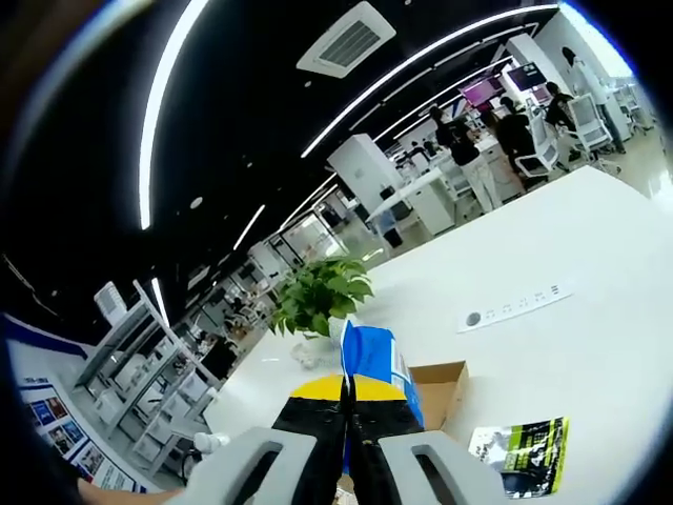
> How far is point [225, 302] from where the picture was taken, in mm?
Close to 5455 millimeters.
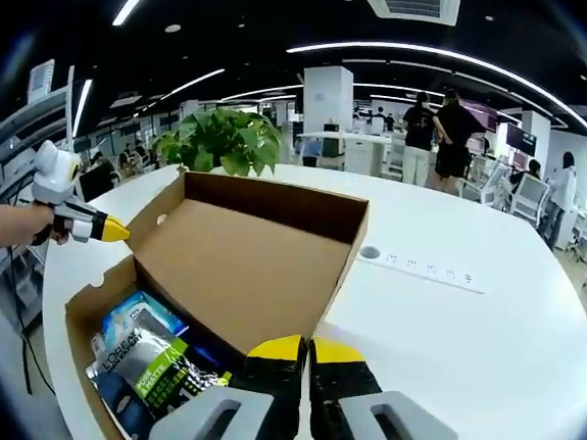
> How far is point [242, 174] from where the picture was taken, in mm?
Close to 561 millimeters.
